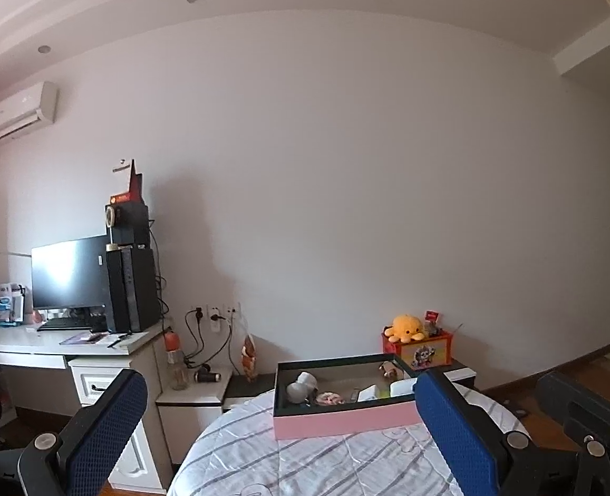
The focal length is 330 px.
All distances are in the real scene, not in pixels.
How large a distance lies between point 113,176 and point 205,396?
1.100m

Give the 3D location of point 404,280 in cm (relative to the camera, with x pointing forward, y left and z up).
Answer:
(166.7, -52.8, -16.5)

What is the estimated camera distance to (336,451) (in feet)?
1.381

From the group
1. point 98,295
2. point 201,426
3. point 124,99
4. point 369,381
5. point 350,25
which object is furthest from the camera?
point 350,25

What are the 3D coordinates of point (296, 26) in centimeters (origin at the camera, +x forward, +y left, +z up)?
(169.7, 2.1, 139.7)

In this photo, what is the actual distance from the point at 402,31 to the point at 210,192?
5.393ft

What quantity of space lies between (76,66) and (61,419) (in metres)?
2.395

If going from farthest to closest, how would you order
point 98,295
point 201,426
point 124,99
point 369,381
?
point 124,99
point 98,295
point 201,426
point 369,381

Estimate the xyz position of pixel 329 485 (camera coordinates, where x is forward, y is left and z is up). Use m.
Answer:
(0.339, -0.039, -0.304)

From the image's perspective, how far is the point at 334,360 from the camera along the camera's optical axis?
70.8cm

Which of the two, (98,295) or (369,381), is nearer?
(369,381)

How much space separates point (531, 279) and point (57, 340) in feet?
8.742

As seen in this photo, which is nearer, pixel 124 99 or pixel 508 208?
pixel 124 99

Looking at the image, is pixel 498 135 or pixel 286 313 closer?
pixel 286 313

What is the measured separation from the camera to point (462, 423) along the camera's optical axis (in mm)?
74

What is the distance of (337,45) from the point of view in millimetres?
1713

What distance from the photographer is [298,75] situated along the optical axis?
1.681m

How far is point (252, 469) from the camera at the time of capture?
1.241ft

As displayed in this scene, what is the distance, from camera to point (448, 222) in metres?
1.711

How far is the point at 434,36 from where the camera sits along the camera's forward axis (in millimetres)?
1780

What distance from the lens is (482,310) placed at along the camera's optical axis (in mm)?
1708

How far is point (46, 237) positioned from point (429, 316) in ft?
7.460

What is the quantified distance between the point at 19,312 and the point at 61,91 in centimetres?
149.1
